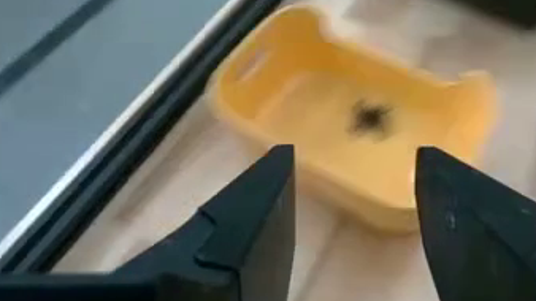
- With respect to the gripper, is the small black plastic spider at pixel (371, 121) located on the left or on the right?
- right
- Estimate how much forward motion is left before the fingertips draw level with the small black plastic spider at pixel (371, 121).
- about 22.3 cm
